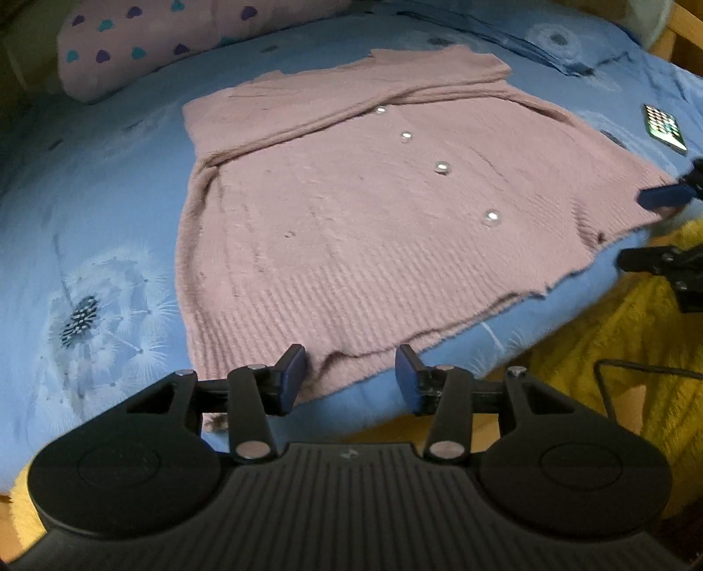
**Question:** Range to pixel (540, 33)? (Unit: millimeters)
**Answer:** It's about 420mm away.

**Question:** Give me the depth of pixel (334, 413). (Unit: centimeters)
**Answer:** About 15.6cm.

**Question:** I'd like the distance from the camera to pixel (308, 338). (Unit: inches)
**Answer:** Close to 6.7in.

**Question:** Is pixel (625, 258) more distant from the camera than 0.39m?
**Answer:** no

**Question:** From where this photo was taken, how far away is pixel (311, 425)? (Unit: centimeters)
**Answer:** Somewhere near 15.3cm.

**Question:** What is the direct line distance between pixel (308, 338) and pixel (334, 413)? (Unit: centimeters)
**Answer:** Somewhere around 4.2cm.

